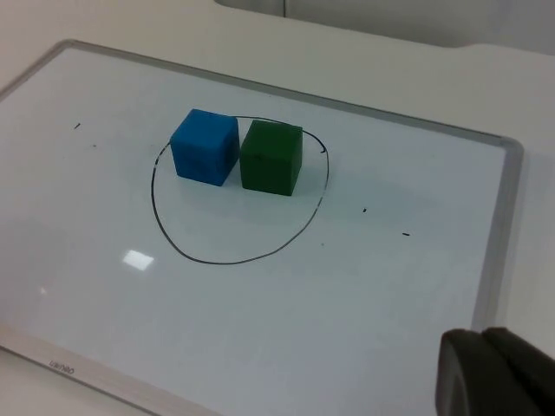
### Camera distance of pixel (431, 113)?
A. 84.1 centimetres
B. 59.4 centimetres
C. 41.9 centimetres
B.

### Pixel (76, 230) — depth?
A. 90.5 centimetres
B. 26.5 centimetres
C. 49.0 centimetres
C.

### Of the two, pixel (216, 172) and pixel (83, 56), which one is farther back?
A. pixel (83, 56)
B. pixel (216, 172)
A.

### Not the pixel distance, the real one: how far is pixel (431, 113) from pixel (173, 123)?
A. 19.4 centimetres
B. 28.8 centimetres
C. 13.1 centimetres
B.

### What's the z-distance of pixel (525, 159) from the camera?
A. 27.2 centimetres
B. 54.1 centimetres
B.

